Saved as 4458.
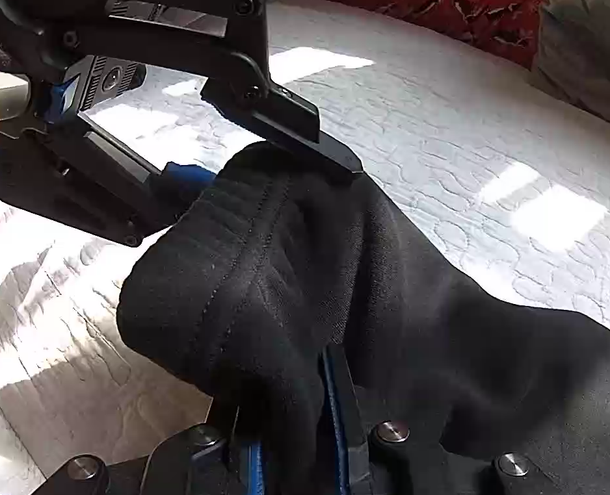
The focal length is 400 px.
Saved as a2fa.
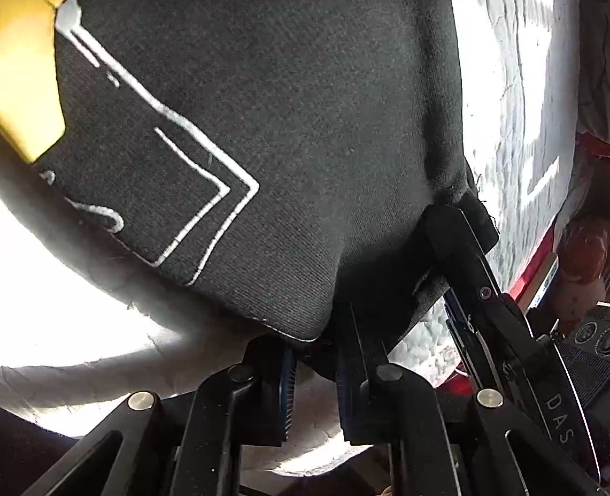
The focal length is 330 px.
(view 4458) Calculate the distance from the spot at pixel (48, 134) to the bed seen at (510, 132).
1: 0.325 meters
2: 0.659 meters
1: 0.325 meters
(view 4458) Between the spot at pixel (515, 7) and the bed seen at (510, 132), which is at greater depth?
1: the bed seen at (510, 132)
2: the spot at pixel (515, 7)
2: the spot at pixel (515, 7)
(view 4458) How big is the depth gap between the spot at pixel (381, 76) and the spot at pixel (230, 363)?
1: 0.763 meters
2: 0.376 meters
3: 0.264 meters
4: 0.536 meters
3: 0.264 meters
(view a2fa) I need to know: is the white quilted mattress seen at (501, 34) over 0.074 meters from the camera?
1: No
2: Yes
2: Yes
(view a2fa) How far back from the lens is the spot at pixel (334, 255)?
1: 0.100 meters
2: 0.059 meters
1: 0.100 meters
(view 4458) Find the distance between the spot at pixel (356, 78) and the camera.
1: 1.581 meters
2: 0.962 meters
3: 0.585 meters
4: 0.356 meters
4: 0.356 meters
